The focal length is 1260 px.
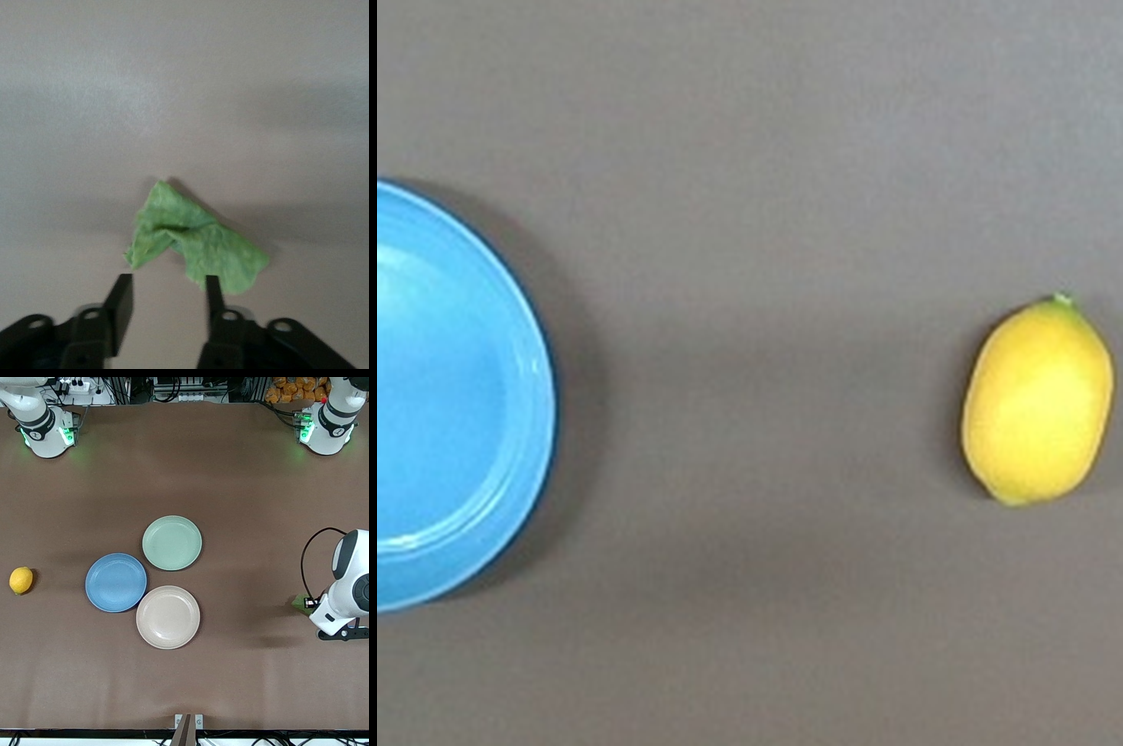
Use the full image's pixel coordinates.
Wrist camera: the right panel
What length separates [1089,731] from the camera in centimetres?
58.2

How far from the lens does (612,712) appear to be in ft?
2.038

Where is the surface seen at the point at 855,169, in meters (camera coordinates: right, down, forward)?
(0.049, -0.091, 0.566)

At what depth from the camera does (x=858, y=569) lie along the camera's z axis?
591 mm

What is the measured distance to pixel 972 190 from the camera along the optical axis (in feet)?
1.832

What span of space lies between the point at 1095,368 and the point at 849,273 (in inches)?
5.19

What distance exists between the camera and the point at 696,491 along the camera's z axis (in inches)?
23.59

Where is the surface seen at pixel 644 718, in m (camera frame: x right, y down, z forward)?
(-0.049, 0.167, 0.619)

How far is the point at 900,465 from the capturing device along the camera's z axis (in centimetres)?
58.1

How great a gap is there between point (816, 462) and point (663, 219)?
0.131 meters

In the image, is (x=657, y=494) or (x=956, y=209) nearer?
(x=956, y=209)

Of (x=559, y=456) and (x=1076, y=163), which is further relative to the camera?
(x=559, y=456)

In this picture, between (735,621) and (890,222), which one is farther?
(735,621)

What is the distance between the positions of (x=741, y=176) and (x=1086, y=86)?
0.159 m

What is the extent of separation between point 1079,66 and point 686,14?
17.5cm

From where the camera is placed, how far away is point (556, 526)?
0.613 meters

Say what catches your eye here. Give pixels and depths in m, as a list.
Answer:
- lemon (1036,397): 0.487 m

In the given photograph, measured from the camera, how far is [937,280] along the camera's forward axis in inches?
22.31
